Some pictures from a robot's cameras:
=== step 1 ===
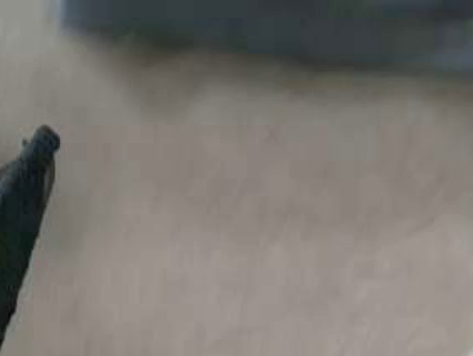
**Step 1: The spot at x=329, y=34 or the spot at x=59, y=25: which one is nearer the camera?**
The spot at x=59, y=25

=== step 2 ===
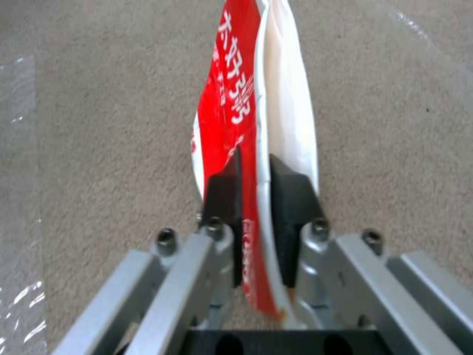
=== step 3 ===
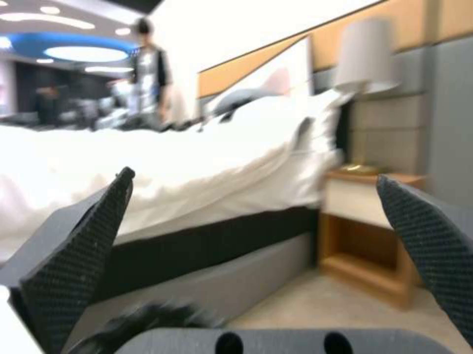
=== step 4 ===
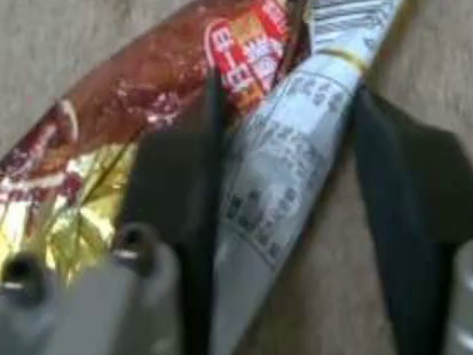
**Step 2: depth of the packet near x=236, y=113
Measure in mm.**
145 mm

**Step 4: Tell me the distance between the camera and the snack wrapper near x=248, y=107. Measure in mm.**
120 mm

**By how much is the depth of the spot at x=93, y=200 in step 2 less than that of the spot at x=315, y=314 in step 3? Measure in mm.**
787 mm

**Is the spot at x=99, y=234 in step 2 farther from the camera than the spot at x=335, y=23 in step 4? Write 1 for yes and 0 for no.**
1

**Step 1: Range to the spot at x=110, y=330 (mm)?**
383 mm

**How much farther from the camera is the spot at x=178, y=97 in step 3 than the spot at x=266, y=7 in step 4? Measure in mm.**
2905 mm

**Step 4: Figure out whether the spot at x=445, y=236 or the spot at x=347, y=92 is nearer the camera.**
The spot at x=445, y=236

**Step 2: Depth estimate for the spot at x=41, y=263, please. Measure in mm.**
171 mm

